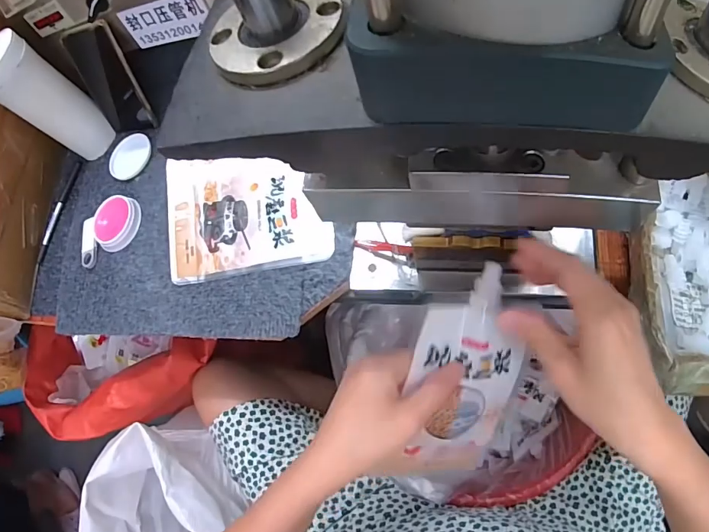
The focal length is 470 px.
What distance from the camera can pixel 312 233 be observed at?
0.421m

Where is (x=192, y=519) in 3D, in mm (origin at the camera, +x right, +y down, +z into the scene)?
(-198, 286, 466)

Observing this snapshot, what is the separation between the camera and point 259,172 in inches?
17.45

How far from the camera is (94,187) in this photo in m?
0.494

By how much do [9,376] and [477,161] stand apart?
64.4 cm

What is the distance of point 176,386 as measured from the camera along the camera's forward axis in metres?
0.600

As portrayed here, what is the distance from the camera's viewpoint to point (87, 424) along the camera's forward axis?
59.5 centimetres

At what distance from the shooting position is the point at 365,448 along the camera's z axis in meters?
0.282

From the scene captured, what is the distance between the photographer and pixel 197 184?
44.7cm

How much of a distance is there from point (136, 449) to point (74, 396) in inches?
8.68

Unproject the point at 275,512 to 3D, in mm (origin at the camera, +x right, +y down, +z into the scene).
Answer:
(-57, 160, 277)

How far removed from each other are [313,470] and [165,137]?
218 mm

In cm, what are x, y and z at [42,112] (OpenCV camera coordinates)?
(-36.1, -17.6, 42.9)

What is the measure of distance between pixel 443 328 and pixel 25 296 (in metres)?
0.479

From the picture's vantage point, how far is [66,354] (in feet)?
2.187

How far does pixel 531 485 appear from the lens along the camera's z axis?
0.499m
